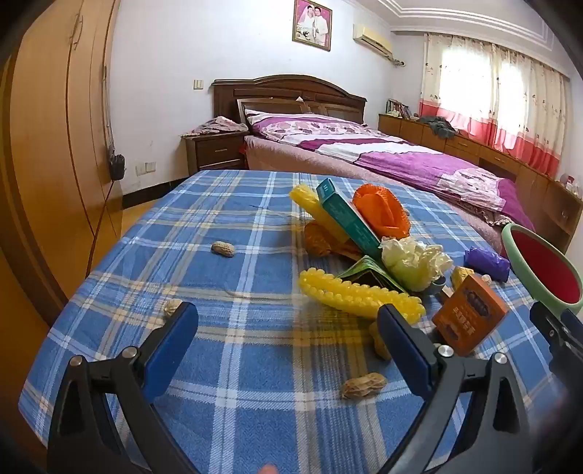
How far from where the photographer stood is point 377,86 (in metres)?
2.653

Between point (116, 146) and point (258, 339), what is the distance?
1.949 m

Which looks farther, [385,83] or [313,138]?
[385,83]

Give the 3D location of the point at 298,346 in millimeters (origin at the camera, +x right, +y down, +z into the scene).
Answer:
(7, 73, 143)

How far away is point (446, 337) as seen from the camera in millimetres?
125

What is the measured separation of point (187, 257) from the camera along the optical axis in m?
0.217

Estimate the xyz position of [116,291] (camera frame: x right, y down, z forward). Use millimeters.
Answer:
(-165, 48, 164)

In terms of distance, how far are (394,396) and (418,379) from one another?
0.238 feet

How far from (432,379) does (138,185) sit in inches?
81.71

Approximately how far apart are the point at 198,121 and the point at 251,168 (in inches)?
27.03

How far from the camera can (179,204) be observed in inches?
12.58

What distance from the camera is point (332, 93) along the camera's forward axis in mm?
2231

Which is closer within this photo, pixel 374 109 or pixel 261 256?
pixel 261 256

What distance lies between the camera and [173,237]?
9.67 inches

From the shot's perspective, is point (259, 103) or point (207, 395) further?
point (259, 103)

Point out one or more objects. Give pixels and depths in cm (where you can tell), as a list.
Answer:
- orange box [470, 319]: 11.1 cm
- teal carton [346, 219]: 20.2 cm
- orange net [383, 212]
- crumpled pale wad [412, 263]: 16.5 cm
- bucket [510, 241]
- blue plaid bench [233, 226]: 27.3 cm

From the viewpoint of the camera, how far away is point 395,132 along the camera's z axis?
9.412ft

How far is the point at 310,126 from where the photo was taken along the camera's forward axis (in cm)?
178.7
